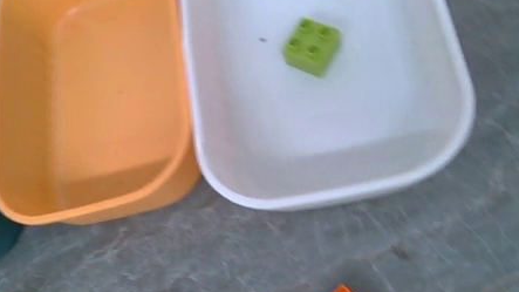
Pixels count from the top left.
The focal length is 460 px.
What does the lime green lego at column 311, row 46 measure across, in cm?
Probably around 3.6 centimetres.
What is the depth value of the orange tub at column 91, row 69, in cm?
About 41.9 centimetres.
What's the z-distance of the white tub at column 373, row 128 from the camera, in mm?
Looks like 323 millimetres.
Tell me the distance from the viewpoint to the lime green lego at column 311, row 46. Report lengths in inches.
That's 13.1 inches.
